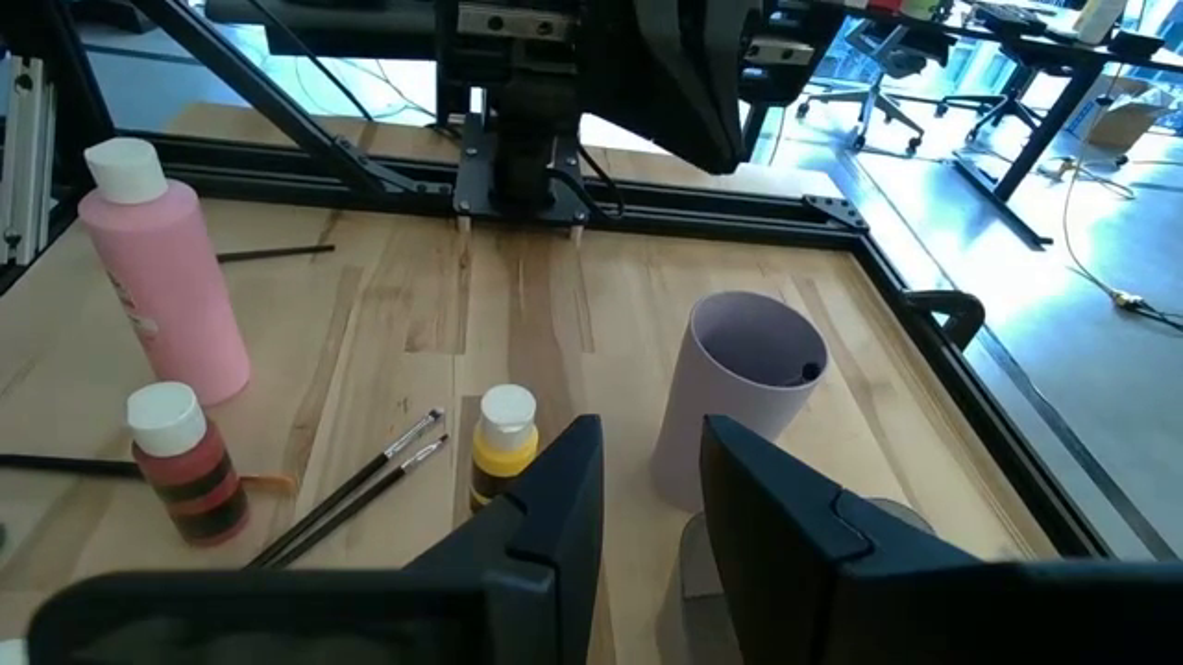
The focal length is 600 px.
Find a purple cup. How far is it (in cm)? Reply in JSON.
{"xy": [753, 359], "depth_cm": 36.3}
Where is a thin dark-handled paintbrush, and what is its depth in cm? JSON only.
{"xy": [342, 490], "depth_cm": 34.6}
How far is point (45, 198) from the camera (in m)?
0.45
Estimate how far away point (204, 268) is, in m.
0.32
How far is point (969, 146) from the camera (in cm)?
339.2
